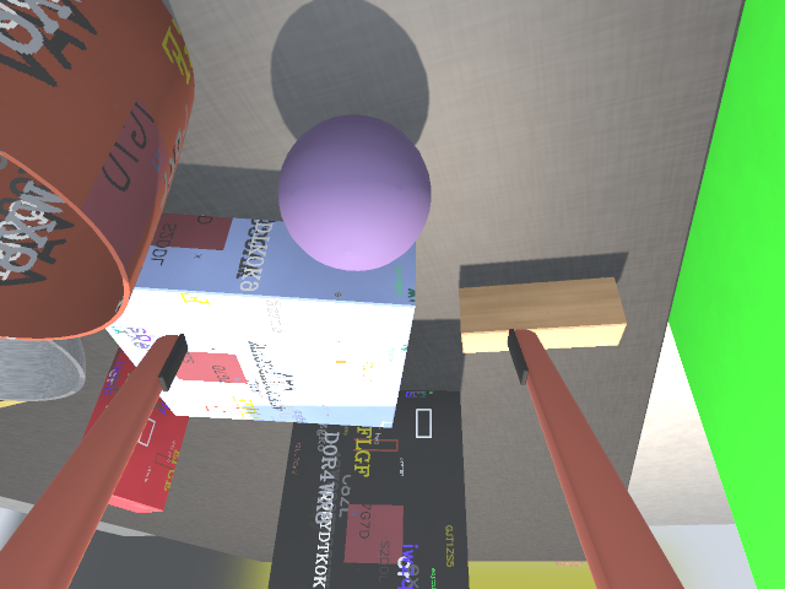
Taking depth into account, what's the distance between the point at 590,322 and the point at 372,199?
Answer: 0.151 metres
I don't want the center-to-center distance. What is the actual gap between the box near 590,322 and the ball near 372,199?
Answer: 0.081 metres
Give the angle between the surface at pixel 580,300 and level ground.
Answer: 90 degrees
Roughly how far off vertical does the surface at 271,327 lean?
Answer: 90 degrees
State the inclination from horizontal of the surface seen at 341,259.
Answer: 13 degrees
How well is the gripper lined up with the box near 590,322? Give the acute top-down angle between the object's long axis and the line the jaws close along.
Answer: 11 degrees
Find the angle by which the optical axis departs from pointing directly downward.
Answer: 55 degrees
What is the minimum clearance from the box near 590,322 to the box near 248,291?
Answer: 0.029 metres
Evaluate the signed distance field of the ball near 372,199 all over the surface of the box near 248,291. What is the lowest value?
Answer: 0.020 metres
